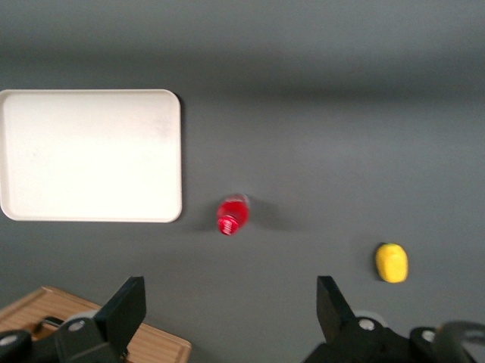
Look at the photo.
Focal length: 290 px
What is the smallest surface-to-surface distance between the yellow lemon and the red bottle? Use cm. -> 27
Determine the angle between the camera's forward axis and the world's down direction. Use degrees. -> 5
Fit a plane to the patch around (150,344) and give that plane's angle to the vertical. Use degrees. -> 3
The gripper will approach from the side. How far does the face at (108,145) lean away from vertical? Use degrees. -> 90
